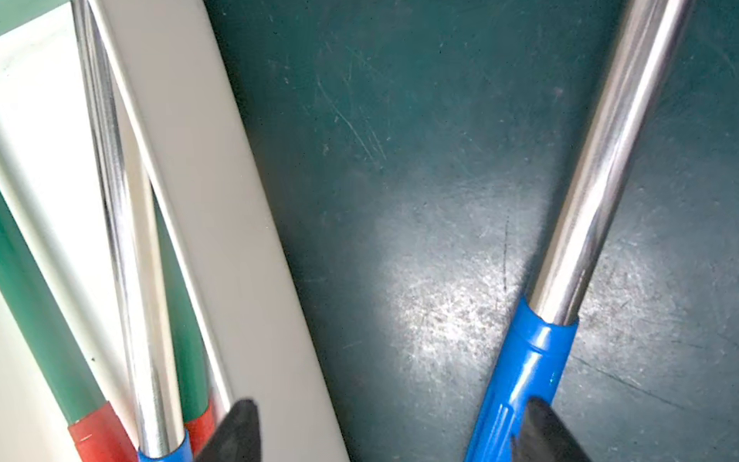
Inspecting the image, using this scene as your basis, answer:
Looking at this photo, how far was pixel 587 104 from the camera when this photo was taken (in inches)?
8.17

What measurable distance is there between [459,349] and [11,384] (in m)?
0.32

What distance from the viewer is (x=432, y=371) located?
10.90 inches

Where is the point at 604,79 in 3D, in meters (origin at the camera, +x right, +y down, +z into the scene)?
(0.088, -0.053, 0.188)

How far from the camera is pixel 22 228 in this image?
35.5 cm

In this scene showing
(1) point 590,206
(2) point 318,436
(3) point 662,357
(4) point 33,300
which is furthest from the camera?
(4) point 33,300

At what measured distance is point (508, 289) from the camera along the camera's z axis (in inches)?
9.75

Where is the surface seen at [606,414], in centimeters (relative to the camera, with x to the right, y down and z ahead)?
(10.7, 7.5, 25.1)

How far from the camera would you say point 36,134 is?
322 mm

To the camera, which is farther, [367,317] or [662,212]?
[367,317]

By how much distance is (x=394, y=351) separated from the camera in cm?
28.1

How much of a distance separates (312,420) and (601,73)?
8.02 inches

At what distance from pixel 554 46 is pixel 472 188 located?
67 millimetres

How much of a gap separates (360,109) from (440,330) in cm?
10.9

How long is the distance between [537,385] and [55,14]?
316 millimetres

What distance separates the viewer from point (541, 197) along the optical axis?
227 mm

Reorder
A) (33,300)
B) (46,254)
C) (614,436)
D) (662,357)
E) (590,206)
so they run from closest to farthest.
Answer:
(590,206) → (662,357) → (614,436) → (33,300) → (46,254)

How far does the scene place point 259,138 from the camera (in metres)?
0.27

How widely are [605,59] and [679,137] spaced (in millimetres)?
40

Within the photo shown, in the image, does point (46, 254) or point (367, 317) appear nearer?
point (367, 317)

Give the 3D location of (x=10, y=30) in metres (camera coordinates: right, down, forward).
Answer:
(-0.220, -0.115, 0.304)

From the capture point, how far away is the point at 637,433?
0.25 m

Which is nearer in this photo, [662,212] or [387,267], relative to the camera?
[662,212]
